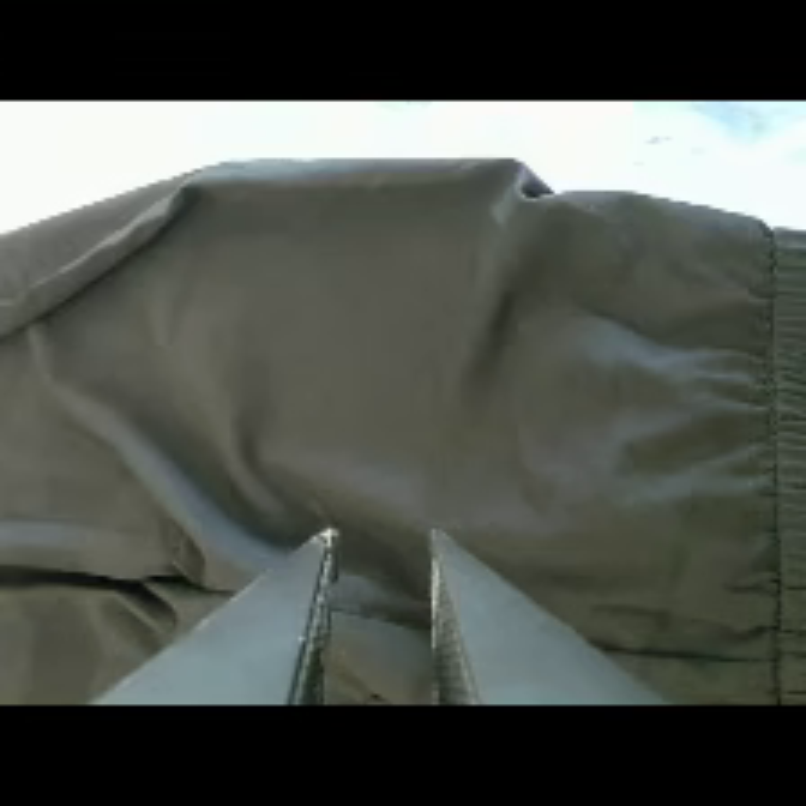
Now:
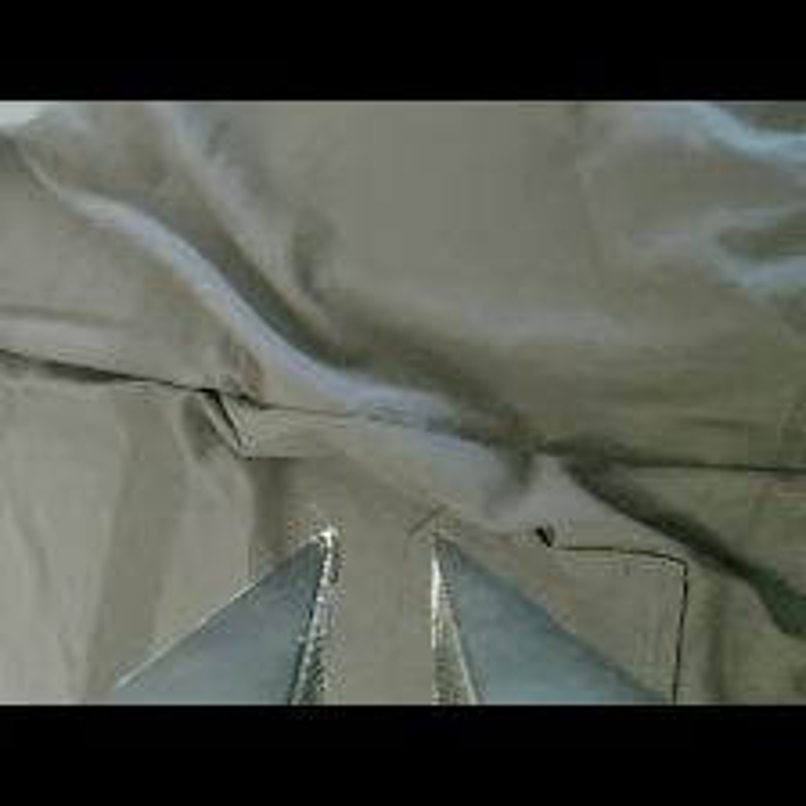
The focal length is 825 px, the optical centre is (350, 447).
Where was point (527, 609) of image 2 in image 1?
on the gripper
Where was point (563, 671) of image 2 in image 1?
on the gripper
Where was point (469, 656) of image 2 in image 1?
on the gripper
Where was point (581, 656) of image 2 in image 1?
on the gripper
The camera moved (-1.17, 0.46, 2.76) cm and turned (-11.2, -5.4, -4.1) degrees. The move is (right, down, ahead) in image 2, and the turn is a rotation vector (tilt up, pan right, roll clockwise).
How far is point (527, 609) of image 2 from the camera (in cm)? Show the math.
Same point in image 1: it moves with the camera, so can't triangulate
Depth ≈ 12.6 cm
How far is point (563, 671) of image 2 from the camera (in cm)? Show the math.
Same point in image 1: it moves with the camera, so can't triangulate
Depth ≈ 10.8 cm
